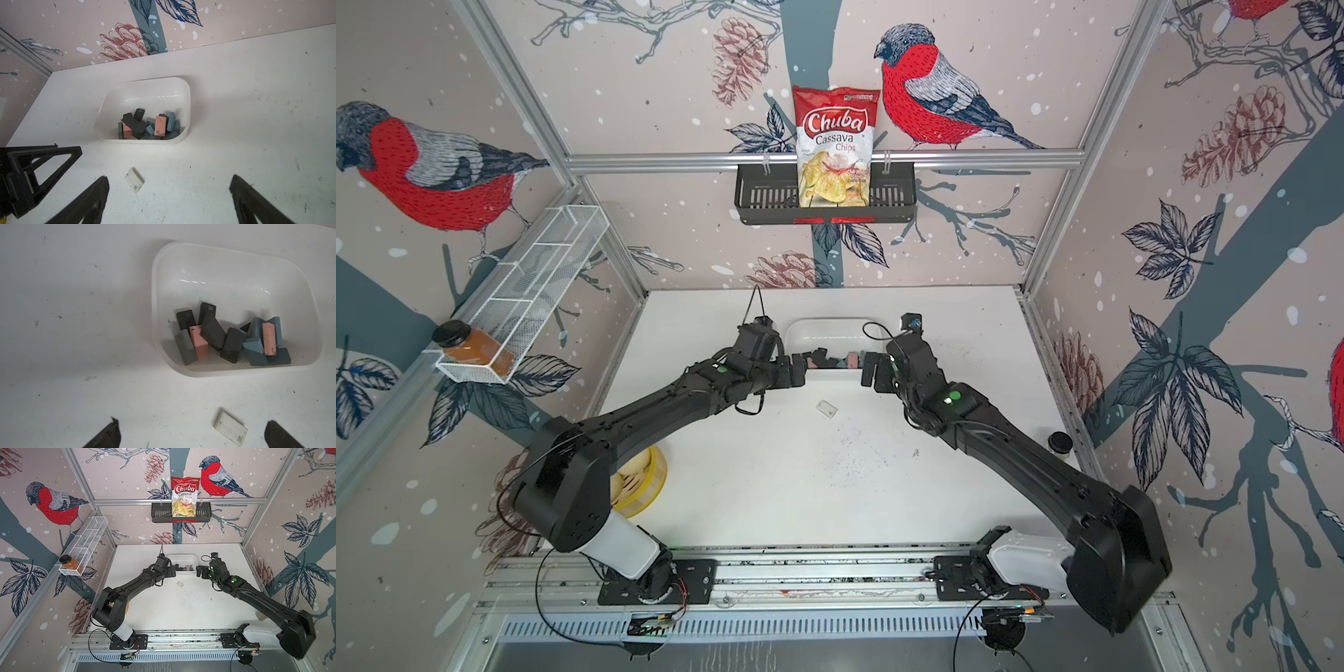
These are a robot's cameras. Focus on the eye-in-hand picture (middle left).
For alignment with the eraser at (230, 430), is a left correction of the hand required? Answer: no
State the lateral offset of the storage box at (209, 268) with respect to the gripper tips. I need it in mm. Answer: 30 millimetres right
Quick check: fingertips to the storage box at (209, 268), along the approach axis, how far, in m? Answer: 0.198 metres
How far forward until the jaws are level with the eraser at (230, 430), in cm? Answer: 7.4 centimetres
